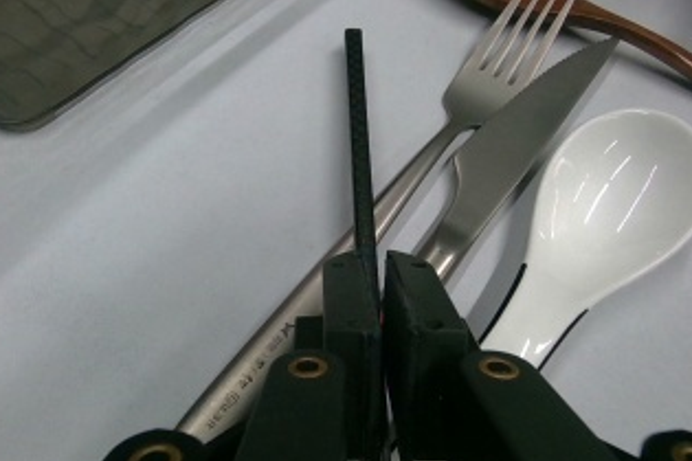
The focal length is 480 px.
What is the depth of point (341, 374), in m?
0.07
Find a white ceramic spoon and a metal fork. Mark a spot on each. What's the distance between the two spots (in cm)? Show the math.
White ceramic spoon: pixel (624, 198), depth ≈ 13.5 cm
Metal fork: pixel (497, 69), depth ≈ 17.4 cm
Difference in the image plane ≈ 5.7 cm
Depth difference = 17.4 − 13.5 = 3.9 cm
Straight-line distance = √(difference in the image plane² + depth difference²) = √(5.7² + 3.9²) = 6.9 cm
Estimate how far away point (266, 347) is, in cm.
11.5
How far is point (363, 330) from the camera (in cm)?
7.9
